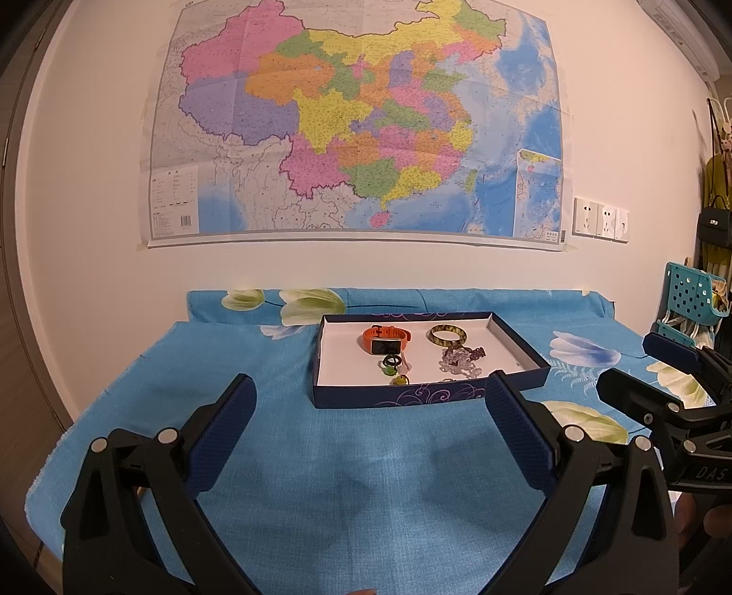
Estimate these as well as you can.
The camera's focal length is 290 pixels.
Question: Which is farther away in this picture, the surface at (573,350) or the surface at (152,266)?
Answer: The surface at (152,266).

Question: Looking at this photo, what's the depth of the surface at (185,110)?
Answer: 39.7 cm.

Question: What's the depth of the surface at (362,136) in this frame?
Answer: 44.5 cm.

